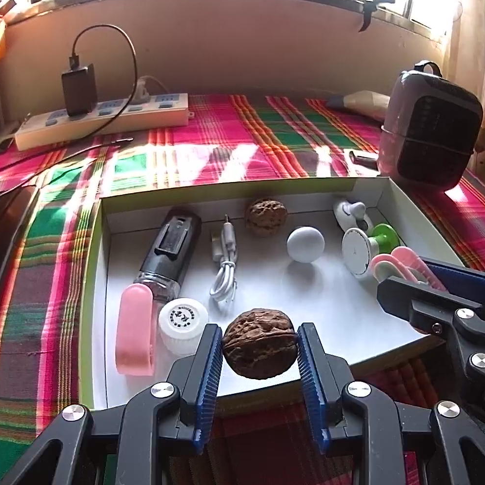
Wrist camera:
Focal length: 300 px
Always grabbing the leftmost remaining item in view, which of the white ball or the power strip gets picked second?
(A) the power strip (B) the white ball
B
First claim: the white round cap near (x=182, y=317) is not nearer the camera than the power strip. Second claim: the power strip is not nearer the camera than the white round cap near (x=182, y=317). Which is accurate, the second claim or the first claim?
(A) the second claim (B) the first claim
A
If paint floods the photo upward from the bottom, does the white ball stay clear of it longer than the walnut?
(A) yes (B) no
A
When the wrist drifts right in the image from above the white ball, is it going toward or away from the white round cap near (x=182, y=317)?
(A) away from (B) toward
A
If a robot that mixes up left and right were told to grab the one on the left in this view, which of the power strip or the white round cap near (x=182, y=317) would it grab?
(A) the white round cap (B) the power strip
A
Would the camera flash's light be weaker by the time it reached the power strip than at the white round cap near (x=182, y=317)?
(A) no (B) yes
B
